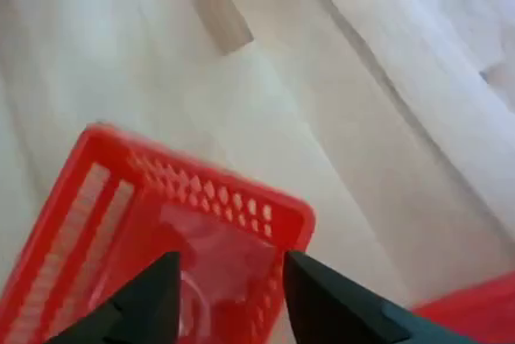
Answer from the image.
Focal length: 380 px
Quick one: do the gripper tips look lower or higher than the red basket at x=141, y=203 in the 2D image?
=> lower
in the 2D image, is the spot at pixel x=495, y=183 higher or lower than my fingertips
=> higher
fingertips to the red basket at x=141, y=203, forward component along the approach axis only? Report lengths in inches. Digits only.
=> 5
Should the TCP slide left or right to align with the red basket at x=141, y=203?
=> left
